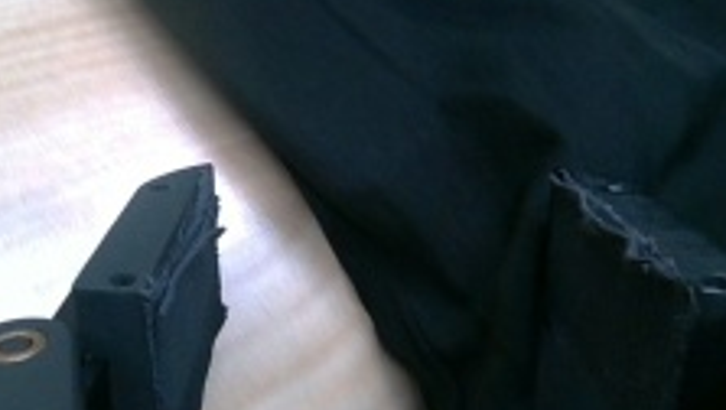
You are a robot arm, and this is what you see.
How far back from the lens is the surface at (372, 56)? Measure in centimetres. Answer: 13.4 centimetres
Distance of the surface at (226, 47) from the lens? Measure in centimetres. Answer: 12.4 centimetres
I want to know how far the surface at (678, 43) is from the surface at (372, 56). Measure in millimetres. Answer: 79 millimetres
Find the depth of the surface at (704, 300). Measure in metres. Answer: 0.072 metres
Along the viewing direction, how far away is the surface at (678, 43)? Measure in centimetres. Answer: 16.8 centimetres
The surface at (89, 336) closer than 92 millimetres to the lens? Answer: yep
